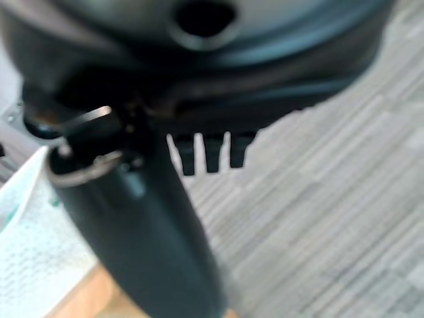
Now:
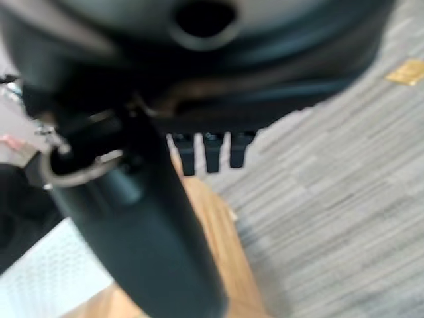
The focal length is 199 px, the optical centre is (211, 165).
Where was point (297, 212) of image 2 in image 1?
[237, 208]
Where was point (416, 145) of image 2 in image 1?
[315, 140]
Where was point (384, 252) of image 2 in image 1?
[304, 227]
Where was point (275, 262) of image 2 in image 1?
[224, 257]
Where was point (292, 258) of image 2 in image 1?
[238, 250]
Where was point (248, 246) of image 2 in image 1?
hidden
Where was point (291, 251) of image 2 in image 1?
[237, 244]
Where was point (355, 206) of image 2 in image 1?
[280, 194]
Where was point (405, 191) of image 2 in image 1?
[312, 177]
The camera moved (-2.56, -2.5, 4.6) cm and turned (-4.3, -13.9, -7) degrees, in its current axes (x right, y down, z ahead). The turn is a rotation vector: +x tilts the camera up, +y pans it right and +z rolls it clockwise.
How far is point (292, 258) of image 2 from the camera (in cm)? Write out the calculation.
In image 1: (238, 250)
Lens distortion: small
With the camera's turn undone = (238, 250) rotated by (4.3, 13.9, 7) degrees = (278, 243)
Disparity in y = 243 - 258 = -15 px
Pixels from centre = 243 - 165 = 78 px
Depth = (focal length * move down - pixels from centre * move ahead) / disparity = (199 * (-2.5) - 78 * 4.6) / (-15) = (-497.5 - 358.8) / (-15) = -856.3 / (-15) = 57.1 cm
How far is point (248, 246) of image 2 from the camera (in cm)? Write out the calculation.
In image 1: hidden, so can't triangulate
Estimated depth ~ 68.1 cm
